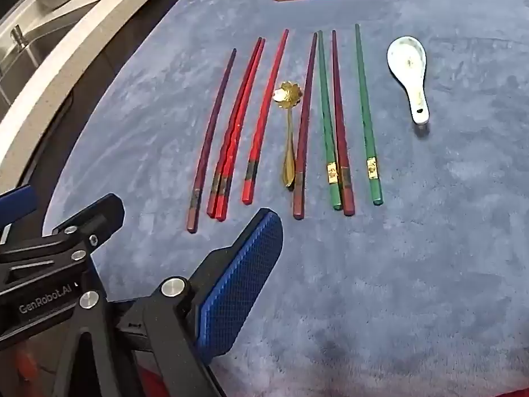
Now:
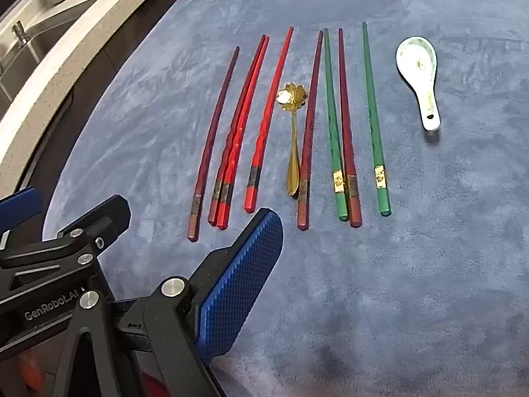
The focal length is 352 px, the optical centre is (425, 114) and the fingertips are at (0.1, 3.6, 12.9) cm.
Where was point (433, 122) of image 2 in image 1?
[422, 116]
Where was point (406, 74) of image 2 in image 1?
[397, 72]
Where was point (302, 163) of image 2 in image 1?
[297, 156]
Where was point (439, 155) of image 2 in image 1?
[429, 147]
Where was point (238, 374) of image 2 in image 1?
[237, 362]
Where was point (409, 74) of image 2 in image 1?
[400, 72]
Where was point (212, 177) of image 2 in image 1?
[211, 171]
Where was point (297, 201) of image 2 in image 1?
[293, 192]
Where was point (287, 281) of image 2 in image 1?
[284, 266]
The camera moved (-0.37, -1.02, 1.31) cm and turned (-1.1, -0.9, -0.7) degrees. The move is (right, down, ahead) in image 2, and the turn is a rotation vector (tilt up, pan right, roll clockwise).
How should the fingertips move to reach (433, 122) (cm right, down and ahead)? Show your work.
Match in image 1: (422, 116)
Lens distortion: small
Corrected for the turn = (422, 116) rotated by (1.1, 0.9, 0.7) degrees = (428, 109)
Disparity in y = 109 - 122 = -13 px
Pixels from centre = 109 - 114 = -5 px
Depth = (focal length × move down - pixels from centre × move ahead) / disparity = (352 × (-1.02) - (-5) × 1.31) / (-13) = (-359.04 - (-6.55)) / (-13) = -352.49 / (-13) = 27.1 cm
Right of the camera = (x - centre x) × depth / focal length = (433 - 425) × 27.1 / 352 = 0.6 cm
Down from the camera = (y - centre y) × depth / focal length = (122 - 114) × 27.1 / 352 = 0.6 cm
Offset = (right, down, depth) - fingertips = (0.6, 0.6, 27.1) - (0.1, 3.6, 12.9) = (0.5, -3.0, 14.2) cm
Would closing now pinch that exact spot? no
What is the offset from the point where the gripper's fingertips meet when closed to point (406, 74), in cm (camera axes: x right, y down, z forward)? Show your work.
Match in image 1: (397, 72)
Lens distortion: too large to triangulate
Estimated depth ≈ 32.7 cm
Right of the camera = (x - centre x) × depth / focal length = (406 - 425) × 32.7 / 352 = -1.8 cm
Down from the camera = (y - centre y) × depth / focal length = (74 - 114) × 32.7 / 352 = -3.7 cm
Offset = (right, down, depth) - fingertips = (-1.8, -3.7, 32.7) - (0.1, 3.6, 12.9) = (-1.9, -7.3, 19.8) cm
Would closing now pinch that exact spot? no
